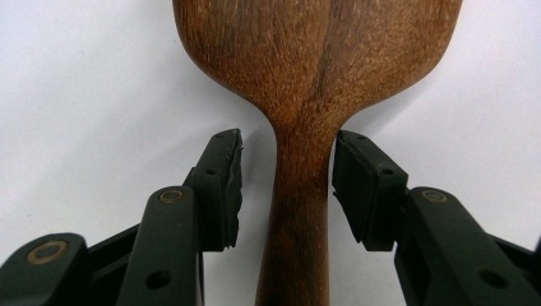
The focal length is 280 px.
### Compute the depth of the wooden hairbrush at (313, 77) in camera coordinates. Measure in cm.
7.1

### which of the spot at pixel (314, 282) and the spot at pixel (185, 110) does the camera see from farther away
spot at pixel (185, 110)

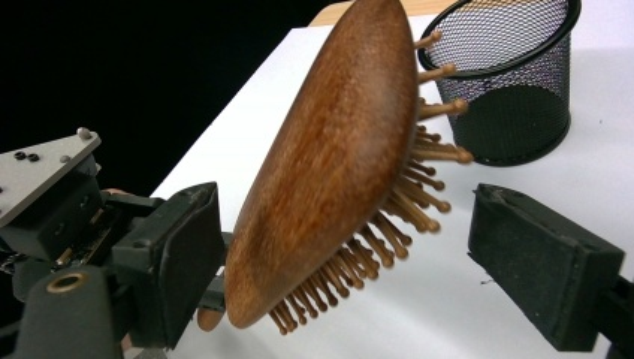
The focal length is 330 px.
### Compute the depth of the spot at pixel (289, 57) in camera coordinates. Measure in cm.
55.2

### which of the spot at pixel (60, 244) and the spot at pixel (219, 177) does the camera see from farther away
spot at pixel (219, 177)

